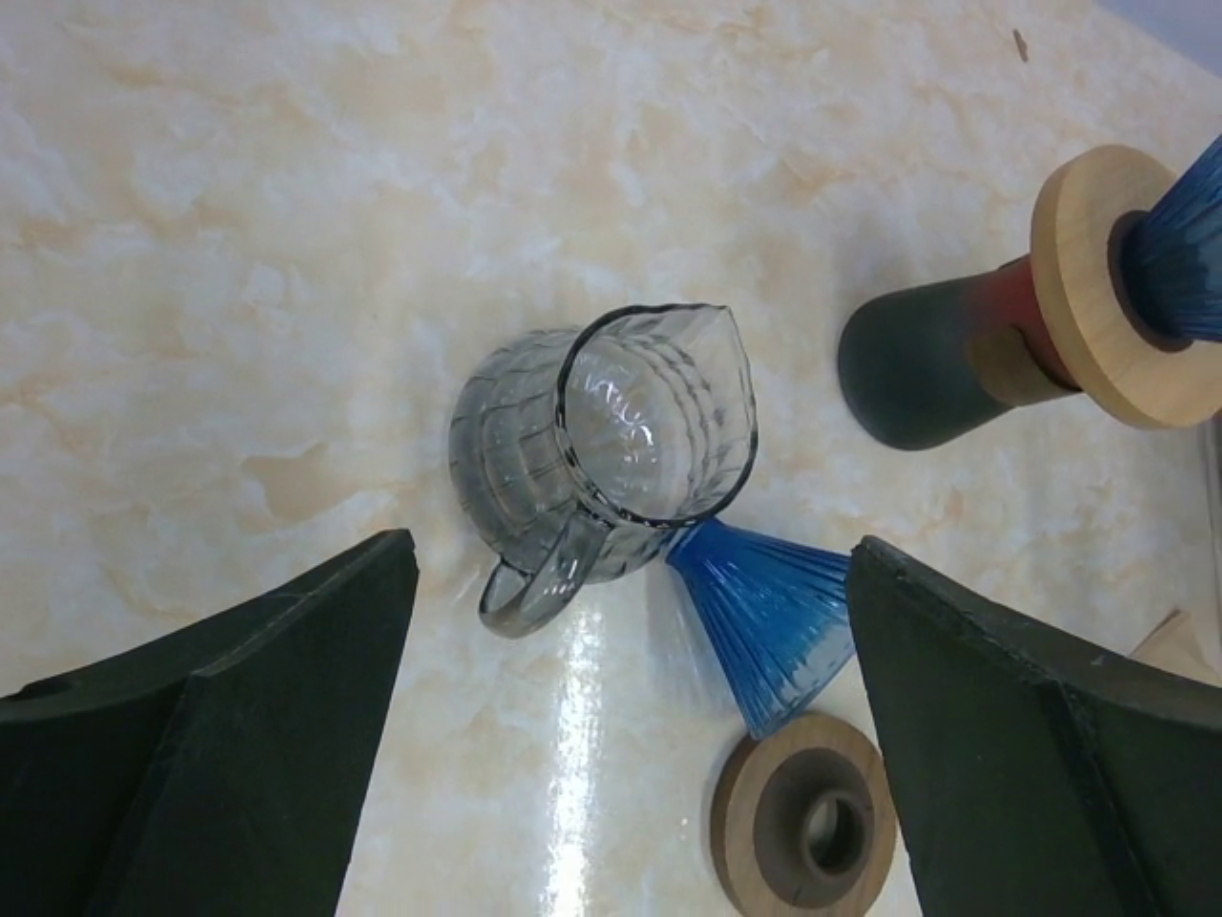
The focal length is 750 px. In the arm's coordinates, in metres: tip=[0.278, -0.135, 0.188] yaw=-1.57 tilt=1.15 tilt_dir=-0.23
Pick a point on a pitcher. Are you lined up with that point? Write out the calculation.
Pitcher: pixel (604, 438)
Spot straight below the gripper: (439, 595)
Gap right in the picture: about 0.063 m
Gap up in the picture: about 0.067 m
Picture right, in the arm's axes = (cos(yaw), sin(yaw)) = (cos(-1.57), sin(-1.57)) = (0.001, -1.000)
Picture up, in the arm's axes = (-sin(yaw), cos(yaw)) = (1.000, 0.001)
Move = gap right * picture right + gap up * picture up = 0.063 * (0.001, -1.000) + 0.067 * (1.000, 0.001) = (0.067, -0.063) m
New position = tip + move = (0.278, -0.135) + (0.067, -0.063) = (0.345, -0.198) m
Length of the move = sqrt(0.067^2 + (-0.063)^2) = 0.092 m
Lined up (within 0.02 m)? 0.092 >= 0.02, so no
